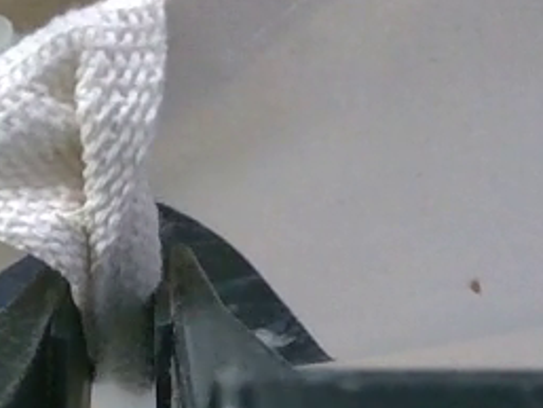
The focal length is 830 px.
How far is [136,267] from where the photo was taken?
4.62 inches

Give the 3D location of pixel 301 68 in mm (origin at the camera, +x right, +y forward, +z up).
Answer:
(5, 136, 22)

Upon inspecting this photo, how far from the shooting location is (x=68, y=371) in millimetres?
102

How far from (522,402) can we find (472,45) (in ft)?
0.406

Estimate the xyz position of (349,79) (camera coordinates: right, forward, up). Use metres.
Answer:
(0.013, 0.145, 0.022)

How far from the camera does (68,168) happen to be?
0.344ft

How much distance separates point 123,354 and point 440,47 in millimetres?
75

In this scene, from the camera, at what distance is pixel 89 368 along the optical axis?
12.7 cm

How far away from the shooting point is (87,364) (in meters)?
0.123

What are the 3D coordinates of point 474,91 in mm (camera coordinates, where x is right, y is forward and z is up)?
(38, 162, 21)

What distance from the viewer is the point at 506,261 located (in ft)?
0.740

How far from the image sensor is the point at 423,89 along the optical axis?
15.6 centimetres

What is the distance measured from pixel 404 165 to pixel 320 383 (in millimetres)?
144

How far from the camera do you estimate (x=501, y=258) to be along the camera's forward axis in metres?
0.224

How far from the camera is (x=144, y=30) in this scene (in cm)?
9.9

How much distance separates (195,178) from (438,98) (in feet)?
0.160
